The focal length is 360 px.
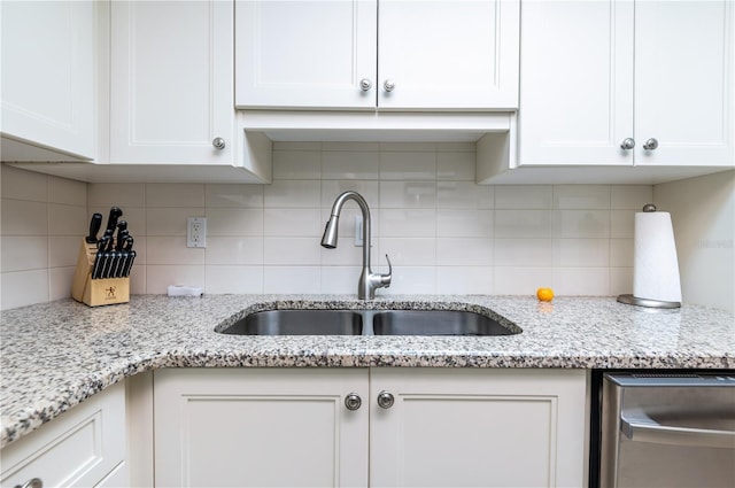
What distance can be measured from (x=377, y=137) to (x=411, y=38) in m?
0.33

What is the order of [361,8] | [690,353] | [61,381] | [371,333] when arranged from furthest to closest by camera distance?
[371,333] → [361,8] → [690,353] → [61,381]

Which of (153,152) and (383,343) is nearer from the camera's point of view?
(383,343)

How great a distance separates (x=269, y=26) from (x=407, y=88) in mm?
437

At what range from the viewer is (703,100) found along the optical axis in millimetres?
1070

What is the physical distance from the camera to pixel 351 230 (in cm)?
142

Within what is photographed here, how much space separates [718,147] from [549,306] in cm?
68

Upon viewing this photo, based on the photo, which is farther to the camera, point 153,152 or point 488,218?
point 488,218

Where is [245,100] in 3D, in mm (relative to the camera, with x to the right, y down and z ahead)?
(-356, -417, 1050)

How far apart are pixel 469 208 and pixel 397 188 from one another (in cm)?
29

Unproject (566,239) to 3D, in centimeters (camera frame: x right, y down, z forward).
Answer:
(80, -2, 145)

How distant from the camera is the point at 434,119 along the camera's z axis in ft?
3.56

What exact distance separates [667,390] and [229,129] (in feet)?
4.05

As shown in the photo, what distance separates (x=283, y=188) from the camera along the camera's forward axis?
1.42 meters

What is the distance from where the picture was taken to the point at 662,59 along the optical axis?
3.50ft

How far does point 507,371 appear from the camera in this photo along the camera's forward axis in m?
0.77

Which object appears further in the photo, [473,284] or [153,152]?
[473,284]

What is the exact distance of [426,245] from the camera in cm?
143

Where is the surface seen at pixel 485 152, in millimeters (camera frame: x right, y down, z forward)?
(427, -333, 1309)

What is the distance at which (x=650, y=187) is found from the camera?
1442 mm

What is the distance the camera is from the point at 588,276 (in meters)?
1.45

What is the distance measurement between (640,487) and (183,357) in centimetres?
98

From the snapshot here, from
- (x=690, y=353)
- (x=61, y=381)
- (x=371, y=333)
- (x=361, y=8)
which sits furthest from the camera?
(x=371, y=333)
